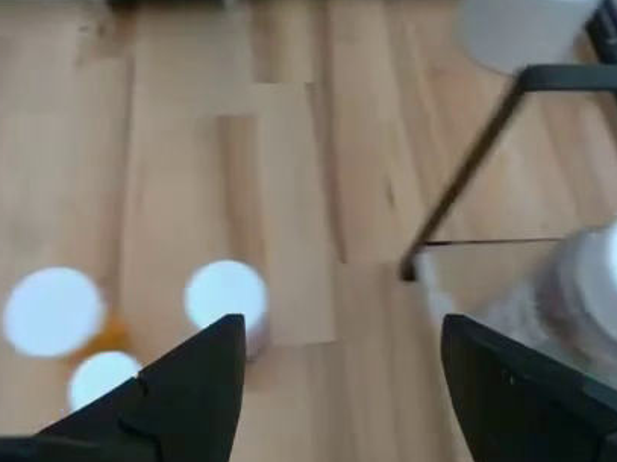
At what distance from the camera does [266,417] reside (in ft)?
0.920

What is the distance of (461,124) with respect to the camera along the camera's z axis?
0.382 meters

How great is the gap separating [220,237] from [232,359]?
0.799ft

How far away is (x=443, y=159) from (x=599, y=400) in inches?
12.43

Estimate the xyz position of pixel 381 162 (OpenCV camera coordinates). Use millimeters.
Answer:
(53, -50, 363)

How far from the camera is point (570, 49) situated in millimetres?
423

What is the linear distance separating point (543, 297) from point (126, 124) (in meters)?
0.302

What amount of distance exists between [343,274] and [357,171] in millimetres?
80

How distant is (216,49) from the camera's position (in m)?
0.400

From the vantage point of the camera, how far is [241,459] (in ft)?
0.886

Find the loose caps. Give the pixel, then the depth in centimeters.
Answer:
[226, 300], 23.1 centimeters

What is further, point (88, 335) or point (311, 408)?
point (311, 408)

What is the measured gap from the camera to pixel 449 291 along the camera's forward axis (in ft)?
0.895

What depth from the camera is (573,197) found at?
0.359 m

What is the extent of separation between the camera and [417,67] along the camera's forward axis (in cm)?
40.5

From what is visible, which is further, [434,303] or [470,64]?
[470,64]

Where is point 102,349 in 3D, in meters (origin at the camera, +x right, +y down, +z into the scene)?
(-0.108, 0.062, 0.255)

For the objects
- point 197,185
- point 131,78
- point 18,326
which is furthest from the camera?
point 131,78
